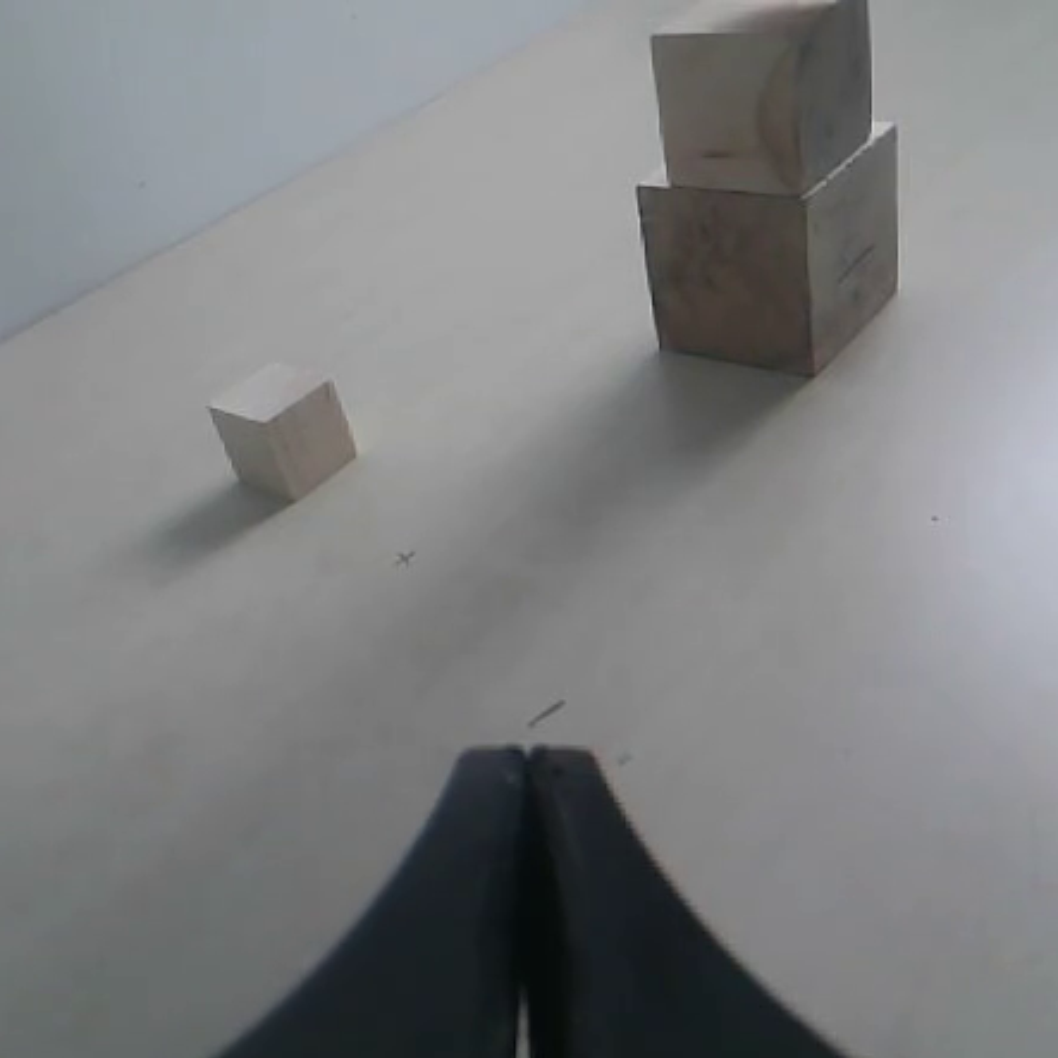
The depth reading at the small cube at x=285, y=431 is 46.3cm.
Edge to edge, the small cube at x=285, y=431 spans 5.5cm.
